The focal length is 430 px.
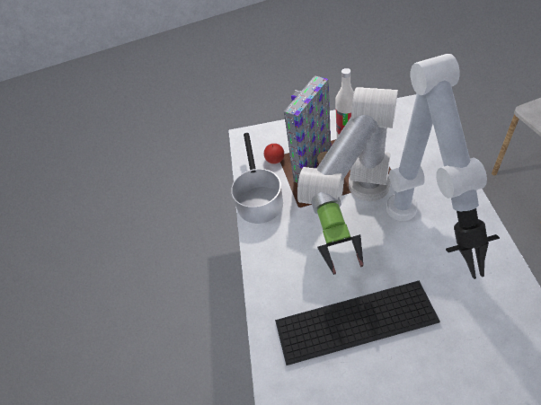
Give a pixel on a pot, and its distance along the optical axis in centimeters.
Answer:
(257, 191), 154.8 centimeters

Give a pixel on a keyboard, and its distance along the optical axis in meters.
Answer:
[355,322], 1.181 meters

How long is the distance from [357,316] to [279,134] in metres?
0.828

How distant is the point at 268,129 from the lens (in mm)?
1756

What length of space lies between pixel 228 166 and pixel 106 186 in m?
0.804

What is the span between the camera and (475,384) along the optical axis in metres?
1.057

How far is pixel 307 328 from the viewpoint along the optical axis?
1193 millimetres

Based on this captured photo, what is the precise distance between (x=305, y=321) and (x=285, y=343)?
0.277 ft

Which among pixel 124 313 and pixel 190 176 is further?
pixel 190 176

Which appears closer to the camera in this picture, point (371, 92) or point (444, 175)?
point (444, 175)

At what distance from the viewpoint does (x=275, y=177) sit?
1474mm

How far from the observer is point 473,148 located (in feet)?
8.338

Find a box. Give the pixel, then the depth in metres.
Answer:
(308, 125), 1.373 metres

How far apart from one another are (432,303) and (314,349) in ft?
1.177

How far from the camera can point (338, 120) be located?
1574 millimetres

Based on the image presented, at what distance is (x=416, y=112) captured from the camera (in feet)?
3.413

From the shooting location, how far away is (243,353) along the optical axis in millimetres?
1961

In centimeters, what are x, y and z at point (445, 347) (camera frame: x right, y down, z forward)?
(46.0, 38.3, 112.2)

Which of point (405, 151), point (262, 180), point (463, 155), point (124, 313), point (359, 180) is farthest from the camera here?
point (124, 313)

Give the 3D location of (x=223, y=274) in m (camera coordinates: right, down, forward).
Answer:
(-0.247, 0.376, 2.237)
